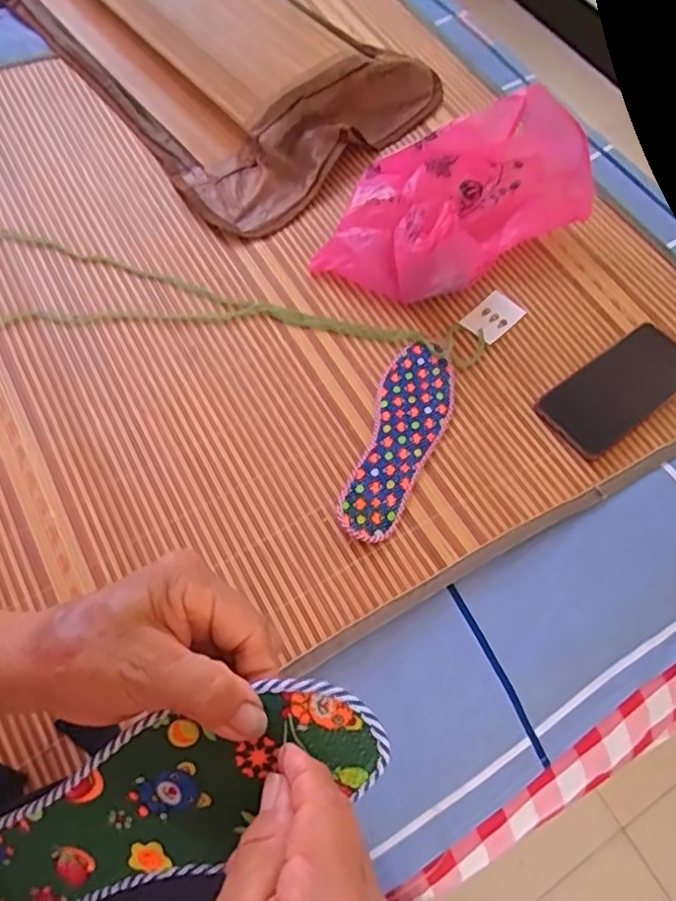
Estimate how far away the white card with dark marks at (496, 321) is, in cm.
61.9
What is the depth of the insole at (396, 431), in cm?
55.0
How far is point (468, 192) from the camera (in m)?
0.585
